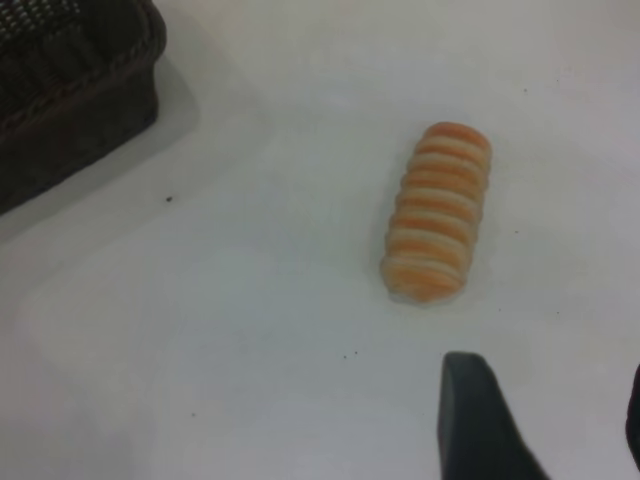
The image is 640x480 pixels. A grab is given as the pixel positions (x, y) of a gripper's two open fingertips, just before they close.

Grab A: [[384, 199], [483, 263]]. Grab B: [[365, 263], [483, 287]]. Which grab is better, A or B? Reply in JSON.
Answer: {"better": "A", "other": "off_balance"}

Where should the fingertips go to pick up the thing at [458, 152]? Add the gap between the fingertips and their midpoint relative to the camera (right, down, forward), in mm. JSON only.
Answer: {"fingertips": [[381, 203], [492, 230]], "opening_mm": 86, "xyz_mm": [93, -22, 469]}

